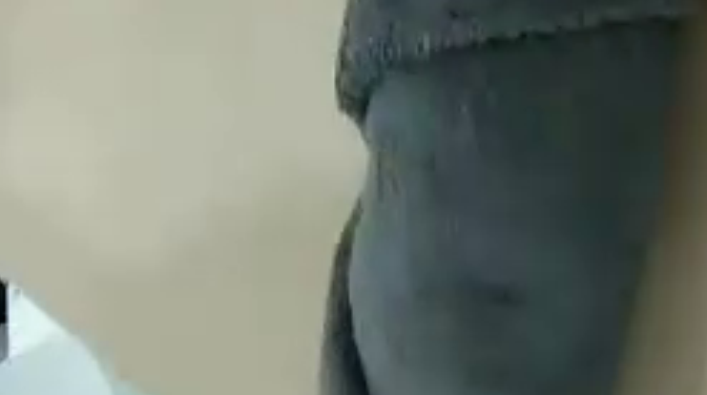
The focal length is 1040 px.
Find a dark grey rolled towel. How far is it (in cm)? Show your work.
Pixel: (499, 184)
Endpoints: (365, 168), (658, 220)
Span in the image = √((658 − 365)² + (220 − 168)²) = 298 px
Actual span ≈ 6.7 cm
Distance = focal length × actual span / span in the image = 1040 × 6.7 / 298 = 23.4 cm
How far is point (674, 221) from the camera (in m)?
0.265
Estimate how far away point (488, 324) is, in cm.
22.6
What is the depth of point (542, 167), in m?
0.211
